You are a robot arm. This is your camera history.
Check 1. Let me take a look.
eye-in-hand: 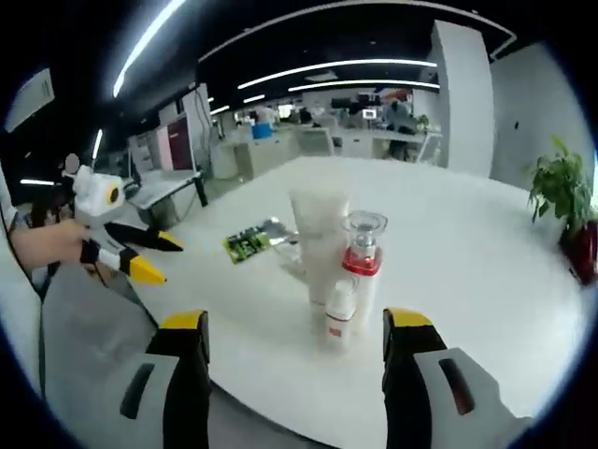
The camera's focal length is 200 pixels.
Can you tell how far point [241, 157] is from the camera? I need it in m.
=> 3.45
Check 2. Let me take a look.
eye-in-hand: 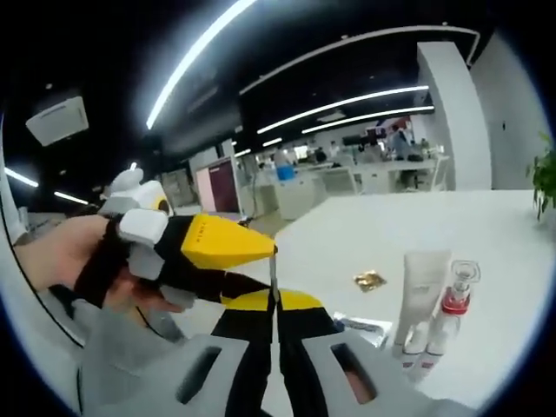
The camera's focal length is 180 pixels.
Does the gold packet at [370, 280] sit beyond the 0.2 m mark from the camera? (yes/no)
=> Yes.
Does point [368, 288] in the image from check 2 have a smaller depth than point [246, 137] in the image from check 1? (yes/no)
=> Yes.
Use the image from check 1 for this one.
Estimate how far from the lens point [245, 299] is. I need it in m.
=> 0.32
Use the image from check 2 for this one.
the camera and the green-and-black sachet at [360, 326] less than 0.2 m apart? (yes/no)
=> No.
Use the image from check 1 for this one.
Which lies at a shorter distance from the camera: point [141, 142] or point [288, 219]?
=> point [288, 219]
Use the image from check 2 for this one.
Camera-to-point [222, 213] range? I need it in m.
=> 0.77
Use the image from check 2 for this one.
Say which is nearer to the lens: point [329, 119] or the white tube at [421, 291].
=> white tube at [421, 291]
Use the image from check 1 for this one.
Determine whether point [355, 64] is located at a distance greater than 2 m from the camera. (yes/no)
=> Yes.
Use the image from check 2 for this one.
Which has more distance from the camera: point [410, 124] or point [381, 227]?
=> point [410, 124]
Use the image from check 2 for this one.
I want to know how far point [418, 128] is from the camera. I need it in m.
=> 3.05
